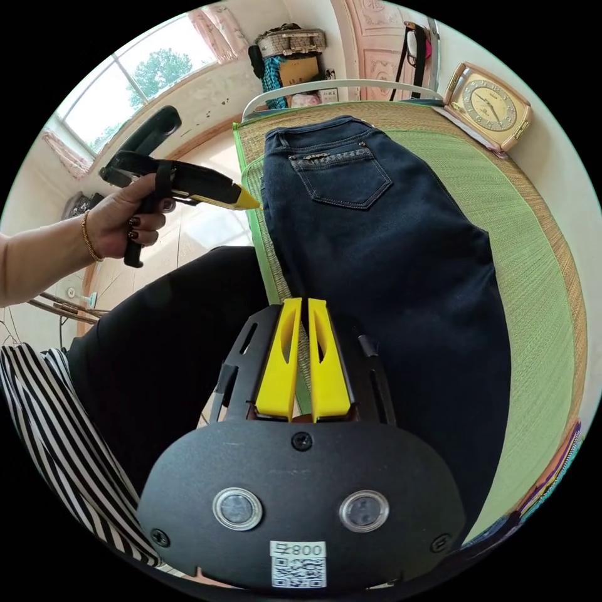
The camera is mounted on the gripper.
Camera distance of the surface at x=248, y=364 (centimeters)? A rough figure will do.

7 centimeters

For my depth test, please say which of the surface at x=404, y=327 and the surface at x=398, y=198 is the farther object.

the surface at x=398, y=198

How far is the surface at x=404, y=327 away from the surface at x=266, y=278 (centimeters)? A rough figure will do.

17 centimeters

dist the surface at x=177, y=308 to the surface at x=398, y=198 (centimeters)? A rough figure will do.

33 centimeters

So how far is the surface at x=268, y=269 from the surface at x=387, y=238 (centimeters)? A rough figure will do.

15 centimeters

The surface at x=387, y=238 is how far from the camera (centimeters)? A rough figure will do.

19 centimeters

How far off is the surface at x=177, y=308 from whoever took this picture (centimeters)? A rough figure will do.

18 centimeters

In this picture, how far from the camera is the surface at x=268, y=269 (centimeters)? A rough figure will do.

21 centimeters

